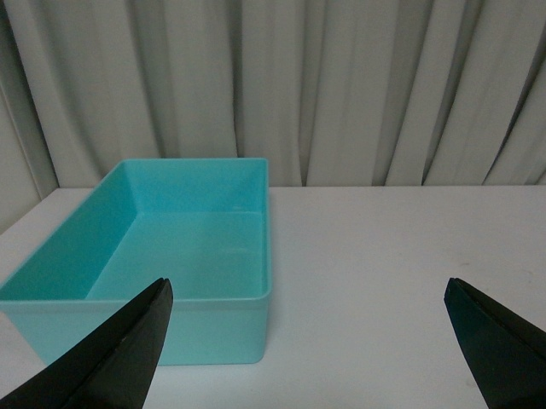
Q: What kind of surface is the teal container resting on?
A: A white tabletop
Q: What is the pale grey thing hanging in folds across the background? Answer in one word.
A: Curtain
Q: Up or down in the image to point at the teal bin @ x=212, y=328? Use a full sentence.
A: Pointing the TCP at the teal bin @ x=212, y=328 means moving it in the image down.
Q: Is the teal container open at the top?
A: Yes, the teal container is open at the top.
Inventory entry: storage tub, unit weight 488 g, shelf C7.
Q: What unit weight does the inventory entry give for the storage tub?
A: 488 g
